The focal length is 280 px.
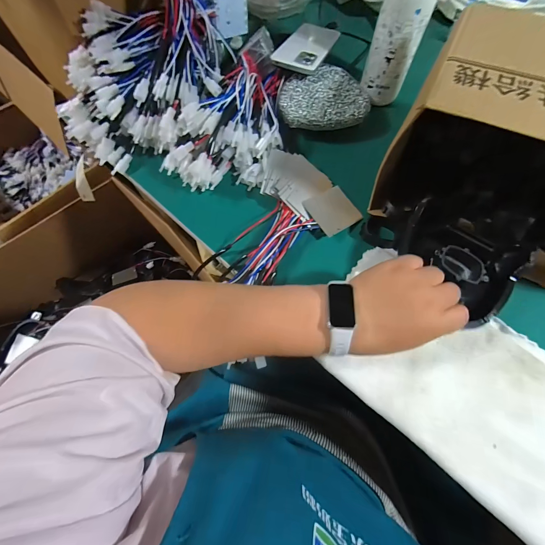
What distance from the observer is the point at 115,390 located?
0.19 metres

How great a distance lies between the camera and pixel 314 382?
1.457ft

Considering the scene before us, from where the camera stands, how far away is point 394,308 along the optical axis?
0.23 meters

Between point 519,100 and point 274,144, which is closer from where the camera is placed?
point 519,100

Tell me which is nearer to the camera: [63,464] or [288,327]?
[63,464]

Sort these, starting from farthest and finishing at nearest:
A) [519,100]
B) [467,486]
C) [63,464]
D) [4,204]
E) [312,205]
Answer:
[4,204], [312,205], [467,486], [519,100], [63,464]

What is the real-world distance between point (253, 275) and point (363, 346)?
0.499 ft

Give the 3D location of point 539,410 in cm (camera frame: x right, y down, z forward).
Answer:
(26.7, 13.8, 27.8)

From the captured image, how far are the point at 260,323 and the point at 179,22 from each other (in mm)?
389

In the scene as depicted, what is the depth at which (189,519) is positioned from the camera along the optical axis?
171 millimetres

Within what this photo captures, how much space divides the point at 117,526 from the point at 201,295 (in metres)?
0.16

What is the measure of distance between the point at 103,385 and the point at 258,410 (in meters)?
0.29

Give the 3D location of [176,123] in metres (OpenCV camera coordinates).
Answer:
(-0.123, -0.191, 0.357)

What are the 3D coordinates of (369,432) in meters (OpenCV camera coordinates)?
(0.147, 0.242, 0.419)

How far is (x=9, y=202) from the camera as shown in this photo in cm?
106.4

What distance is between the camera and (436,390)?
11.33 inches

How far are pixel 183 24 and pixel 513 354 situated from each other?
0.55m

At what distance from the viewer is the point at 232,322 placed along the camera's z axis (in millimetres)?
252

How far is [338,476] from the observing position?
12.22 inches

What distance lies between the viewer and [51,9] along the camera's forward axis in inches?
14.77

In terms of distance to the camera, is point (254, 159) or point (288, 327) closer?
point (288, 327)

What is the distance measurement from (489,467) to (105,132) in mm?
581

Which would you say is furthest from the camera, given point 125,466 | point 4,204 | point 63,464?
point 4,204
